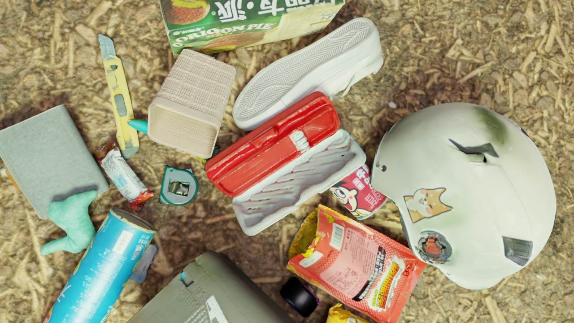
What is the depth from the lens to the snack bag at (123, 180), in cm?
57.9
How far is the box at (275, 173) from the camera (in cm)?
56.5
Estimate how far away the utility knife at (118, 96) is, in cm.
59.2
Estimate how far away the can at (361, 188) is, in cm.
62.1
